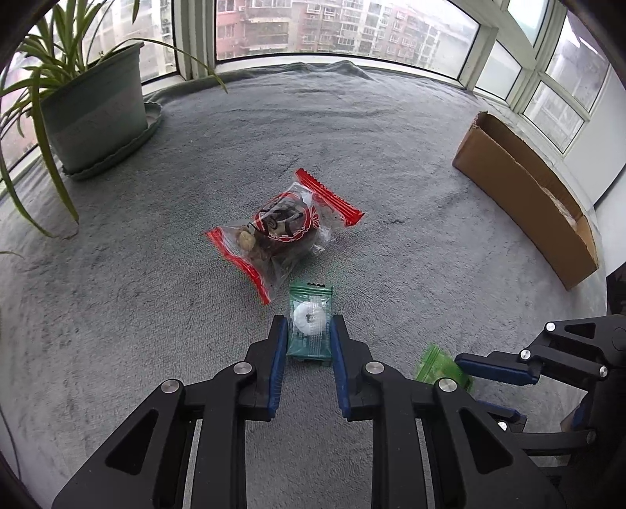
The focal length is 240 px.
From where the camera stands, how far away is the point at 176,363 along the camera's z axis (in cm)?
11.1

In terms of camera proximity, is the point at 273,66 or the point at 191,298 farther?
the point at 273,66

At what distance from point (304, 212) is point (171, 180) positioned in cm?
12.8

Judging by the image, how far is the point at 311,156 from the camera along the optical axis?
20.7 centimetres

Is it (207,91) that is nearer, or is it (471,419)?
(471,419)

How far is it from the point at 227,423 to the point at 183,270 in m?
0.110

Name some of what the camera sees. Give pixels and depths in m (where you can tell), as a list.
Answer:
- dark green candy packet (308, 322): 0.122 m
- green pot (93, 105)
- open cardboard box (527, 195)
- grey blanket (156, 294): 0.128 m

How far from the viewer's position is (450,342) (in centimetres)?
13.5

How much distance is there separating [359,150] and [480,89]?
1066 mm

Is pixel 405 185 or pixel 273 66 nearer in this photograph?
pixel 405 185

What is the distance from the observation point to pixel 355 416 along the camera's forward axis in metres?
0.065

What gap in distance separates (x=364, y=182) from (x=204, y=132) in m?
0.175

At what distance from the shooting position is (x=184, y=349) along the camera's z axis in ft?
0.380

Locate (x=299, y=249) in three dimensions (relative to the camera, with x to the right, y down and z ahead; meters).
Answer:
(-0.005, -0.006, 0.138)

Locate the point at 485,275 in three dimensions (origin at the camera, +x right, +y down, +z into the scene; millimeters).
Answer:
(152, 13, 166)

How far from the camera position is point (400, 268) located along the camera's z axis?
0.158m

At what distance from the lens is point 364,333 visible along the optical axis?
13.4 cm

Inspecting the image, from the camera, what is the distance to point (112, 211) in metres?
0.154
